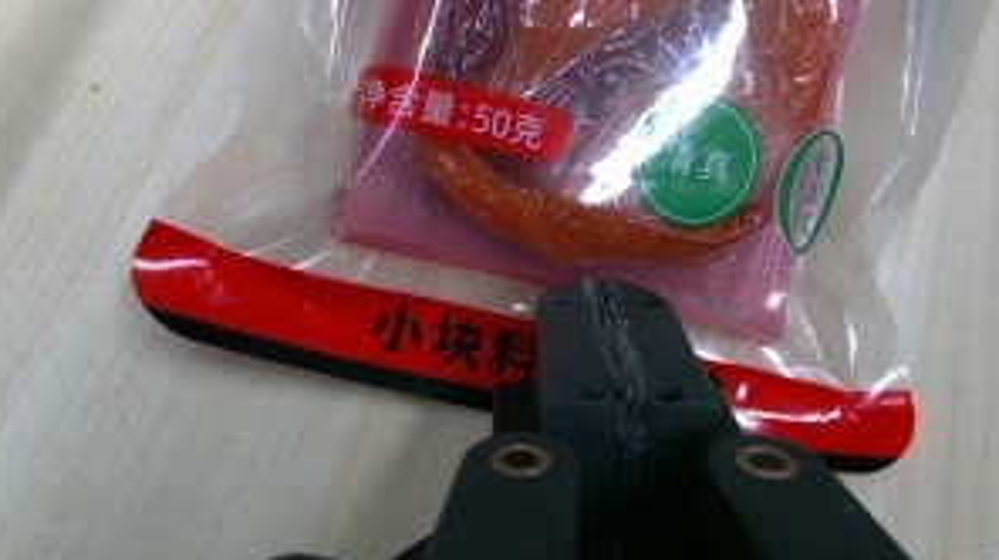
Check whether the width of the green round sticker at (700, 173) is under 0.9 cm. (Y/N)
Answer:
N
